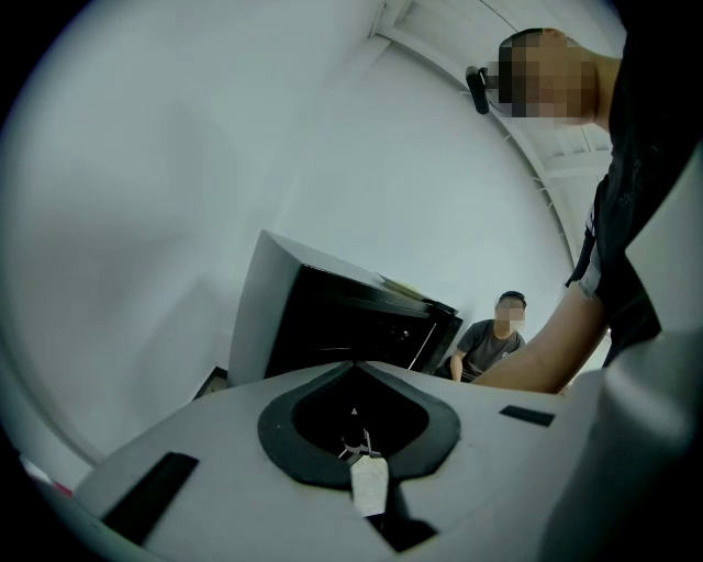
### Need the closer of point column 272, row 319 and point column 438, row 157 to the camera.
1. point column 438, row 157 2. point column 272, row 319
2

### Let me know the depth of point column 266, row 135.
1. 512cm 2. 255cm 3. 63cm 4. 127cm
3

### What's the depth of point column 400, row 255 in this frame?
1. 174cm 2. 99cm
2

